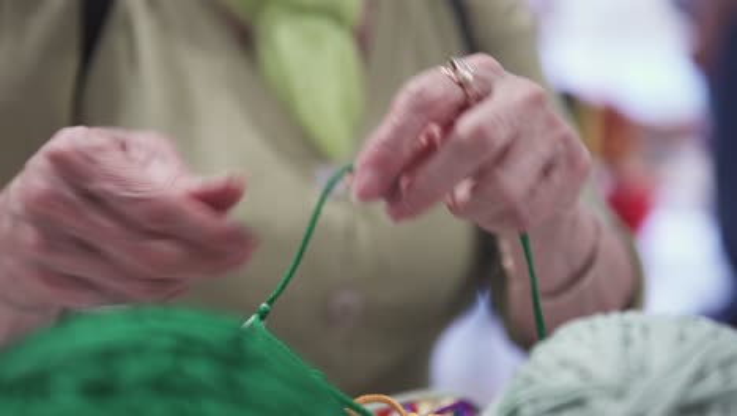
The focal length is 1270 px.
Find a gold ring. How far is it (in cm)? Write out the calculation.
Location: (462, 78)
Edge pixels: (449, 59), (477, 100)
Apparent span = sqrt((477 - 449)^2 + (100 - 59)^2) = 50 px
Real span: about 2.0 cm
Depth = focal length * real span / apparent span = 1270 * 2.0 / 50 = 50.8 cm
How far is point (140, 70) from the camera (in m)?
0.697
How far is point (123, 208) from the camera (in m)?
0.495
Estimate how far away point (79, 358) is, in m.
0.404
